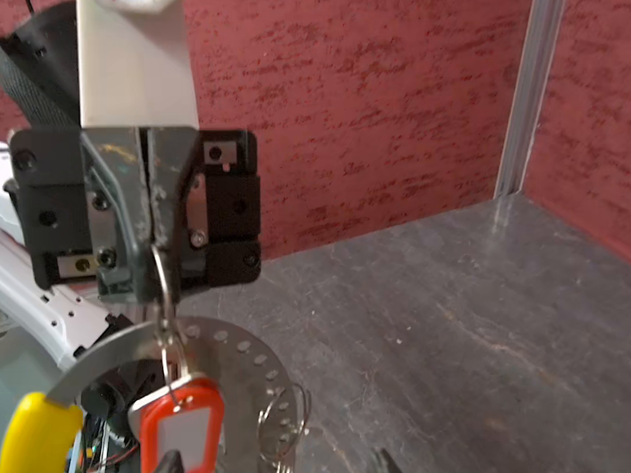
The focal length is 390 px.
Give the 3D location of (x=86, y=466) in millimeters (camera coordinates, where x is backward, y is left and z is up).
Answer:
(-416, 265, -248)

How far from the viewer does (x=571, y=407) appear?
0.485 m

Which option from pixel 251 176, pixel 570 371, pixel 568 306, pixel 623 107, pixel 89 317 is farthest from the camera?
pixel 623 107

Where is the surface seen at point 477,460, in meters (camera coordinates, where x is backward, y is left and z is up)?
(-0.439, -0.170, -0.226)

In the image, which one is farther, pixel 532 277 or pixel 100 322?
pixel 532 277

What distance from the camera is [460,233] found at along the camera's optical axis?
0.766 metres

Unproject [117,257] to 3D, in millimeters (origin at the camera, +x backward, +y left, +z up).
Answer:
(-145, 78, -8)

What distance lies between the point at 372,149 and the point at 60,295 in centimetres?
57.1

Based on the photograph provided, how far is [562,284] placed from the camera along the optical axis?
64.7 cm

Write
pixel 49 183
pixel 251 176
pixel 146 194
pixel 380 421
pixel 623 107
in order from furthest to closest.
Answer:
pixel 623 107 > pixel 380 421 > pixel 251 176 > pixel 49 183 > pixel 146 194

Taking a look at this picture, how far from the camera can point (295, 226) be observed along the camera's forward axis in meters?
0.792

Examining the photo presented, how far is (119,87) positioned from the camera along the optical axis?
0.508 feet

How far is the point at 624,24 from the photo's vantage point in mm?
635

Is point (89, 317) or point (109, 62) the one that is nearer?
point (109, 62)

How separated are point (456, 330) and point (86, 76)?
552 millimetres

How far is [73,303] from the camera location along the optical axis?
0.394 metres

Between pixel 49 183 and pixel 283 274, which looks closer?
pixel 49 183

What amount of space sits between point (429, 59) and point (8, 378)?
839 mm

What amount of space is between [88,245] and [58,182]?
0.095 ft

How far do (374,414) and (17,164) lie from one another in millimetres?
452

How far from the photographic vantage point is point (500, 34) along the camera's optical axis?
738mm

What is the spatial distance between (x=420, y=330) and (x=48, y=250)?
20.43 inches

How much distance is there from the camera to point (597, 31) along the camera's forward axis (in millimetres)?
673
